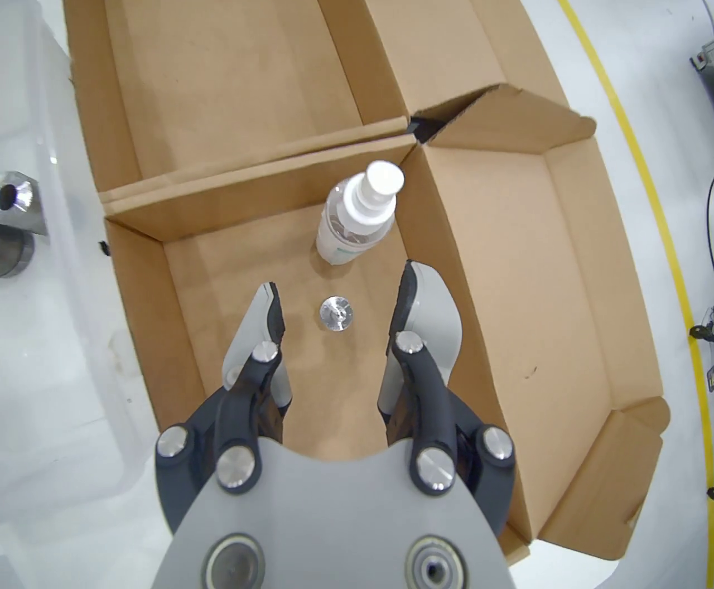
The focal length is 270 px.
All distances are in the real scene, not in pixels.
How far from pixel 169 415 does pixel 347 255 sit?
0.486ft

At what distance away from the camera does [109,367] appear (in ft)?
0.435

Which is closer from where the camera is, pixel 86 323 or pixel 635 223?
pixel 86 323

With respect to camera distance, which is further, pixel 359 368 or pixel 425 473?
pixel 359 368

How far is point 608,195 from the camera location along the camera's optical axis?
279 millimetres

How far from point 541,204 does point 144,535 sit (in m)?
0.475

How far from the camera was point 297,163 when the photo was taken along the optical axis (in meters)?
0.173

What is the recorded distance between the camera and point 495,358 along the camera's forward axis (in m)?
0.191

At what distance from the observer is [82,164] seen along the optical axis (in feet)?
0.697

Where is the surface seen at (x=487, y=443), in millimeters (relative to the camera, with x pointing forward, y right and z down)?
(67, 36, 42)

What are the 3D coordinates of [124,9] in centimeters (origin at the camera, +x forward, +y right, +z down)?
(22.0, -21.4, -26.2)

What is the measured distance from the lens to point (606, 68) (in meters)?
1.170

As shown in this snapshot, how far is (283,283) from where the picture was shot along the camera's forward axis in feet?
0.759

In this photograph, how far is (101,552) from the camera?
0.190m

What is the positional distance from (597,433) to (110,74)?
1.889 ft

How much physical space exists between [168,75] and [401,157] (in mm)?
223

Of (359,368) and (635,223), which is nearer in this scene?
(359,368)
